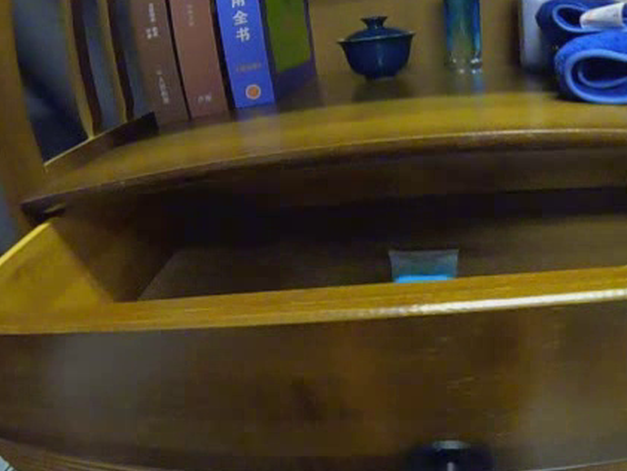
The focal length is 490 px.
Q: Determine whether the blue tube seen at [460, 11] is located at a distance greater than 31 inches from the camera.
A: no
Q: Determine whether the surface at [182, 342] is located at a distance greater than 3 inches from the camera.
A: yes
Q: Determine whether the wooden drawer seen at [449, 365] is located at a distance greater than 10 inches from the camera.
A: no
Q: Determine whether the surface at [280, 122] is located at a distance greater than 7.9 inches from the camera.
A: yes
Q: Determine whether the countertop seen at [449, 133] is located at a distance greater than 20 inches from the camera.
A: no
